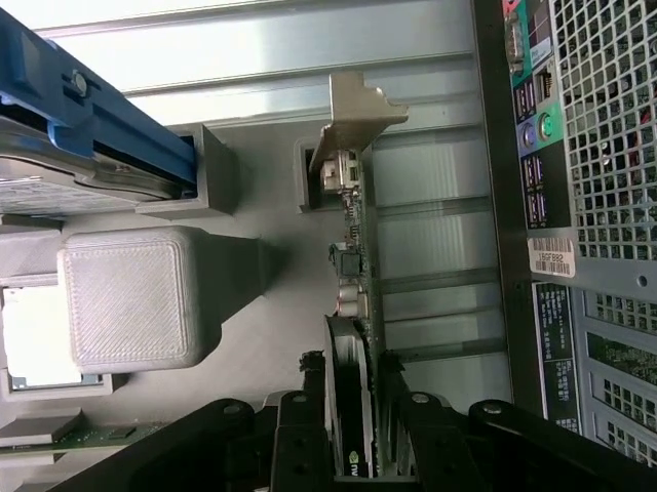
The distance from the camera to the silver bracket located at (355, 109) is 11 cm.
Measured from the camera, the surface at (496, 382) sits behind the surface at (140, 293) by 14 cm.
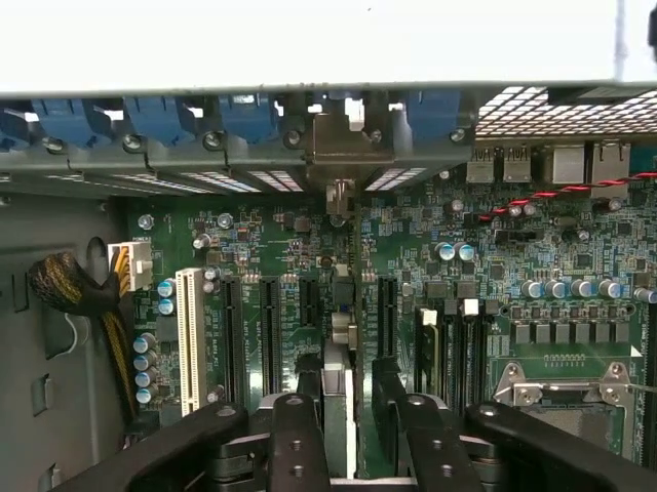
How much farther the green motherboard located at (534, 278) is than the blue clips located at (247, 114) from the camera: 12 cm.
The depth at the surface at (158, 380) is 22 cm.
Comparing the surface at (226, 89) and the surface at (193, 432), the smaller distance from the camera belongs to the surface at (226, 89).
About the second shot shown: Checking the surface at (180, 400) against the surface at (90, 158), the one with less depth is the surface at (90, 158).
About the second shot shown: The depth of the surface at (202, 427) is 9 cm.
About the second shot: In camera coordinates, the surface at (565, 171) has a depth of 18 cm.
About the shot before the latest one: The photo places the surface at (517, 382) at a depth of 21 cm.
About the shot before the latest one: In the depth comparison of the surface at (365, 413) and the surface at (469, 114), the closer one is the surface at (365, 413).
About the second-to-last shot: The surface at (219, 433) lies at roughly 9 cm from the camera.
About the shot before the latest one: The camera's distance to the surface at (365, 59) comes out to 22 cm.
